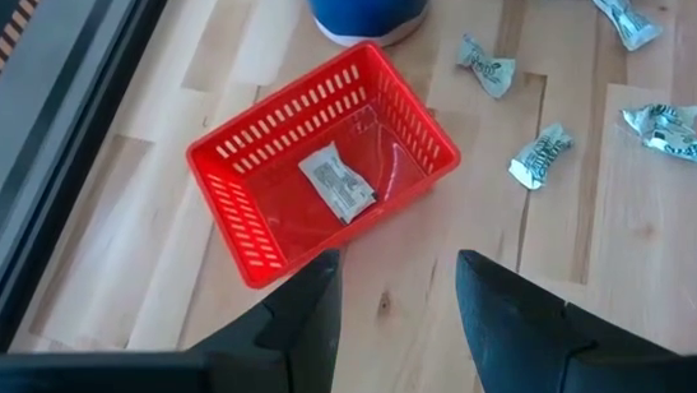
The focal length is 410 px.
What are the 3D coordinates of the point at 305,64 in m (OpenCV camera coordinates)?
(-0.037, -0.114, 0.357)

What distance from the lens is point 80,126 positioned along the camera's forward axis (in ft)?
1.17

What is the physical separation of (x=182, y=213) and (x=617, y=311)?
32.1 centimetres

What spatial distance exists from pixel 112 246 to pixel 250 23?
22.8 centimetres

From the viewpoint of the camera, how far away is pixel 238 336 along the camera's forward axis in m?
0.06

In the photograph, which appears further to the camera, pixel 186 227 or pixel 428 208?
pixel 186 227

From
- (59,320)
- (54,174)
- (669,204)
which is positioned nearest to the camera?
(669,204)

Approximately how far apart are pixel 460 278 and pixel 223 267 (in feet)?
0.82

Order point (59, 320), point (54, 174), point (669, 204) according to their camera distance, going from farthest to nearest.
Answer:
point (54, 174), point (59, 320), point (669, 204)

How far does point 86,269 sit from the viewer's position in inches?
13.23

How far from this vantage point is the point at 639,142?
11.24 inches

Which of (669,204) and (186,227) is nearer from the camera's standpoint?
(669,204)

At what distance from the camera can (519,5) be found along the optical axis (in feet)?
1.10

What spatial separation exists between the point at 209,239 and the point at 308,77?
0.479ft

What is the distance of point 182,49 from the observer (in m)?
0.39

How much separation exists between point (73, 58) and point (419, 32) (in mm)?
1709

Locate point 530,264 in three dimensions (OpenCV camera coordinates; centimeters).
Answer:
(12.4, 4.6, 27.5)

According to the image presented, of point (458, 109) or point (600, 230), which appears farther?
point (458, 109)

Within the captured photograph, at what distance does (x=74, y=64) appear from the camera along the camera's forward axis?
1579 mm

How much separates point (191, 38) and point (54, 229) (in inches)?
8.01

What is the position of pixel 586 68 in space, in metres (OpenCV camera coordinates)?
(0.184, -0.099, 0.309)

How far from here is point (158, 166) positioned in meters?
0.35

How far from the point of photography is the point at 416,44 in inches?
13.53
